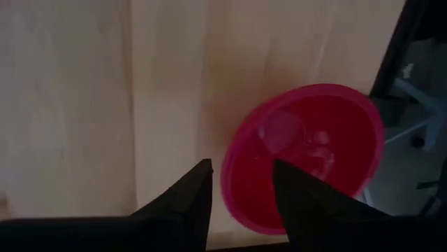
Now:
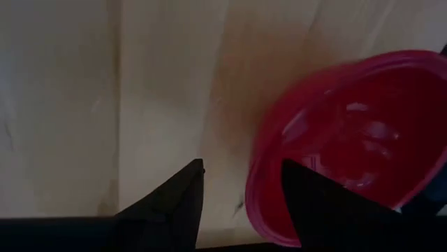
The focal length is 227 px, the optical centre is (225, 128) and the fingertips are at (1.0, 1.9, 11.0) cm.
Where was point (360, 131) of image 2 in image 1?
[310, 139]
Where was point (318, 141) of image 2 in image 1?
[280, 146]
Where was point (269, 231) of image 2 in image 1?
[252, 223]
